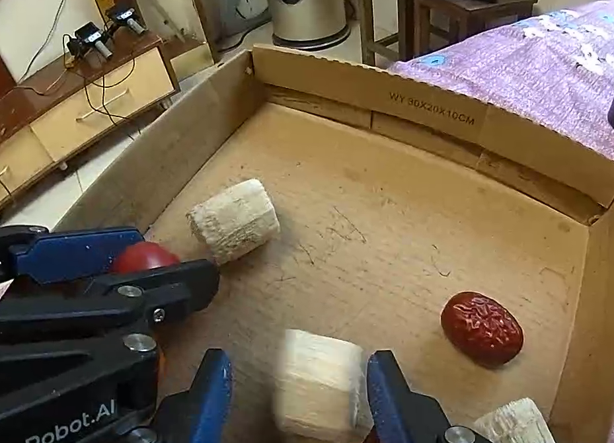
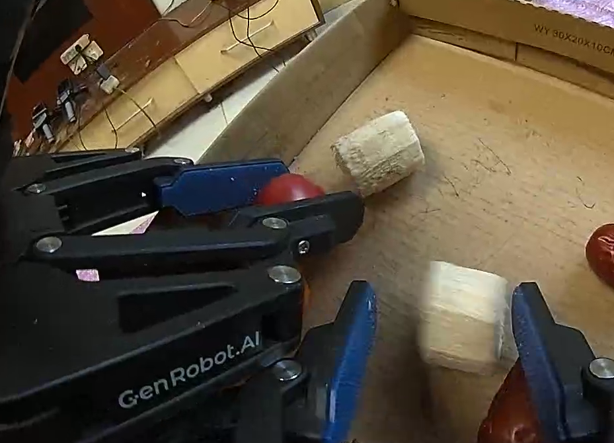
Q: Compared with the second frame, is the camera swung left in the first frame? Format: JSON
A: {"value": "no"}
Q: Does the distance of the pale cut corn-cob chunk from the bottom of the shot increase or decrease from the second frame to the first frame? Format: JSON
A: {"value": "decrease"}
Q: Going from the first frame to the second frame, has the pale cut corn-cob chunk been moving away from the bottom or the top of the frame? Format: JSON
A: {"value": "the bottom"}
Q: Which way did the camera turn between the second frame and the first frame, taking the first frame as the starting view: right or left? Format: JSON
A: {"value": "left"}
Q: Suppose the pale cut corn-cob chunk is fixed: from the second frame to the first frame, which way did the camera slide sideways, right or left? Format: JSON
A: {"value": "right"}
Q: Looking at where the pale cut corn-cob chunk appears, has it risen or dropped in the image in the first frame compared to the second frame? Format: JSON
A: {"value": "dropped"}
